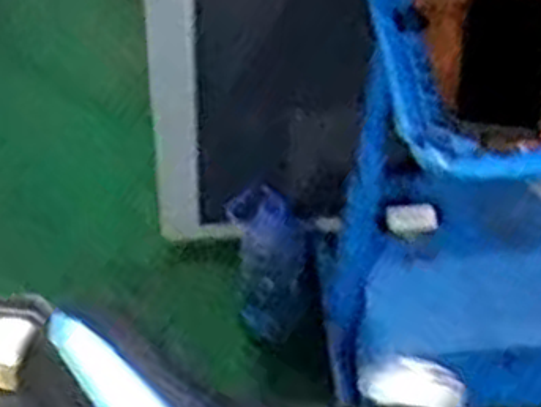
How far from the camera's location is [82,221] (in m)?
1.904

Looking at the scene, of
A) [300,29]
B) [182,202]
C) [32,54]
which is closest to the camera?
[300,29]

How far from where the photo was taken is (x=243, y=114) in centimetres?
136.7

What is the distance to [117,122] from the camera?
6.007 feet

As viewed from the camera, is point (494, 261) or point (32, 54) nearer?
point (494, 261)

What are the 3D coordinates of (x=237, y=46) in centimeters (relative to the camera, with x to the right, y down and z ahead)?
(-3.7, -17.7, 129.2)

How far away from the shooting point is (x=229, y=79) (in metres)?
1.332

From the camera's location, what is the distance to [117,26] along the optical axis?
174.3 cm

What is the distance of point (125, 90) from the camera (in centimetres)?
180.2

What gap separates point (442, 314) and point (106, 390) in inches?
41.59

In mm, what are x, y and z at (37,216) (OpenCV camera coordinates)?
(-397, 23, 1923)

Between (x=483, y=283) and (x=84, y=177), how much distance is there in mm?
807

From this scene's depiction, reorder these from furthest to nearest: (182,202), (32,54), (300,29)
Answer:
(32,54), (182,202), (300,29)

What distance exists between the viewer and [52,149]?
1860mm

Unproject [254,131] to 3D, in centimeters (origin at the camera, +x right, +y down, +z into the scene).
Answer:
(-1.9, -8.7, 138.2)

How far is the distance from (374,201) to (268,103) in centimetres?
17.3

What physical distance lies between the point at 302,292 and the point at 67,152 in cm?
57.9

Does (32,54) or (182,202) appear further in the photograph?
(32,54)

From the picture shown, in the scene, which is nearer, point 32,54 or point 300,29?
point 300,29

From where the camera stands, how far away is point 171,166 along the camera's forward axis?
1.465 m

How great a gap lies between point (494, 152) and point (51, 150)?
107.5 centimetres

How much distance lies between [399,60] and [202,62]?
1.238ft

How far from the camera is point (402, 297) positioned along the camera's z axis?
1.306m
